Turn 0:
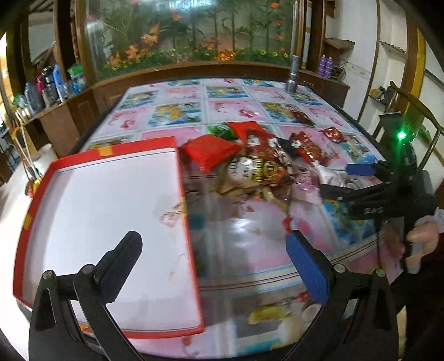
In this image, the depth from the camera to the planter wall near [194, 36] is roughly 971 millimeters.
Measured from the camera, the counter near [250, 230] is 187 millimeters away.
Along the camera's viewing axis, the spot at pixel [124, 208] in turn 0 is 198 millimeters out.
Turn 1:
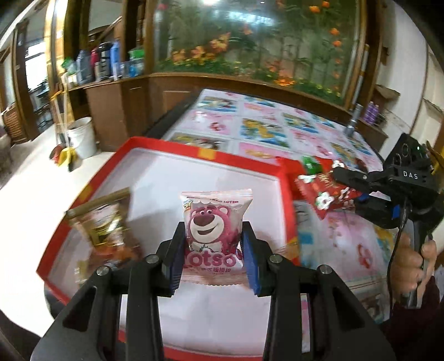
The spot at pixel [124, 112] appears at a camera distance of 1244 millimeters.
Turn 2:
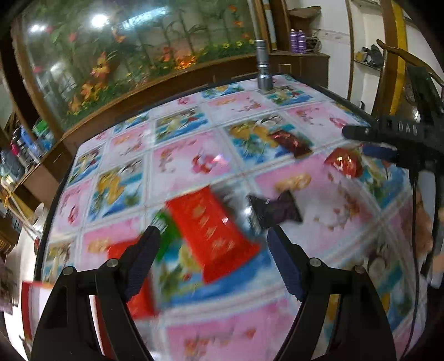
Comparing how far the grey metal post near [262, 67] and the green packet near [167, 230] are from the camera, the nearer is the green packet.
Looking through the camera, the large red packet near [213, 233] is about 171 millimeters away.
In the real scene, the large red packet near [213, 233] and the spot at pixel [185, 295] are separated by 73 millimeters, point to point.
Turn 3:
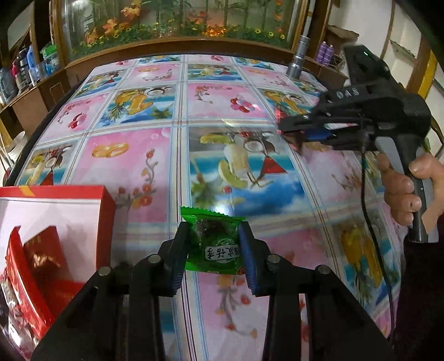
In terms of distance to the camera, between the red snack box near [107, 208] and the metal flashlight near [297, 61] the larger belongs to the metal flashlight.
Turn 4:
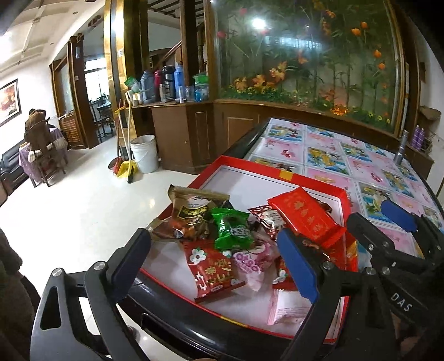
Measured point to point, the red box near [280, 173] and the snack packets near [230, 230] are 184 millimeters apart.
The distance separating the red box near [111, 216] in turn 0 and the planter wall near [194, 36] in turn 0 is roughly 1416 millimeters.
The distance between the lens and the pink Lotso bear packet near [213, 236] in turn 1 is 105 millimeters.
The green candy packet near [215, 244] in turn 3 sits 108 millimeters from the camera.
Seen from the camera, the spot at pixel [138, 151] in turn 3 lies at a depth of 185 millimeters.
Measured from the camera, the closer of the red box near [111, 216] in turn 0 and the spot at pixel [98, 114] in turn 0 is the red box near [111, 216] in turn 0.
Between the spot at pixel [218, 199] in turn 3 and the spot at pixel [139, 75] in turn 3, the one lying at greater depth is the spot at pixel [139, 75] in turn 3.
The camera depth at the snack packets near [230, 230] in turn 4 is 173 millimeters.
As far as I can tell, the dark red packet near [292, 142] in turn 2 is 226 millimeters from the camera.
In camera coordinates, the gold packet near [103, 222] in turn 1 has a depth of 135 millimeters.
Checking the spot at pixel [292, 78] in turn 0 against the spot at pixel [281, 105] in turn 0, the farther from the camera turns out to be the spot at pixel [292, 78] in turn 0.
